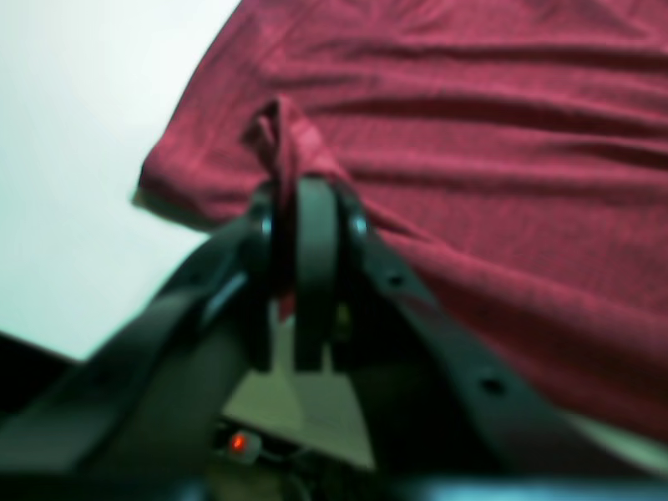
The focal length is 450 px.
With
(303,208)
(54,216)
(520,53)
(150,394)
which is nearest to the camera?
(150,394)

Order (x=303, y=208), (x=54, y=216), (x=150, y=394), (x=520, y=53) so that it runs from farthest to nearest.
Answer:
(x=520, y=53)
(x=54, y=216)
(x=303, y=208)
(x=150, y=394)

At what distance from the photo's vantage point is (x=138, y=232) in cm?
19.4

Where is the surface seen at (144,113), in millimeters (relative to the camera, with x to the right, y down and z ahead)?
(-88, -64, 203)

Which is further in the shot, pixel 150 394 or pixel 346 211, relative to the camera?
pixel 346 211

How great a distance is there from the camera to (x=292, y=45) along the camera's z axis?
224 millimetres

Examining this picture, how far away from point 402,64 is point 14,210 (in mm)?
198

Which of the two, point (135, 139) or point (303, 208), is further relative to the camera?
point (135, 139)

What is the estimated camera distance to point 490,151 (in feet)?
0.798

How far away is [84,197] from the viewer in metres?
0.191

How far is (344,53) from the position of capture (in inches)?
9.03

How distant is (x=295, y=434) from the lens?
0.198 meters

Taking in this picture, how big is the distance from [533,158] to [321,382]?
0.160 metres

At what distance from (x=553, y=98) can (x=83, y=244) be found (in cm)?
24.7

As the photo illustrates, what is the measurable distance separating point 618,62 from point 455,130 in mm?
116

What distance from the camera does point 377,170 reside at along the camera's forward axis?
0.223 metres

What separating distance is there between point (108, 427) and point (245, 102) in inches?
7.25

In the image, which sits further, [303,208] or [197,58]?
[197,58]

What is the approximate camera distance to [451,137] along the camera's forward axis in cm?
24.0

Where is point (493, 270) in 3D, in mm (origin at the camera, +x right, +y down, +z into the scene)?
(71, 9, 212)

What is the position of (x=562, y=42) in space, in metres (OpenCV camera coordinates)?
(0.127, -0.117, 0.262)

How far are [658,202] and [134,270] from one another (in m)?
0.275

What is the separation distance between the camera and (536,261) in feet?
0.785
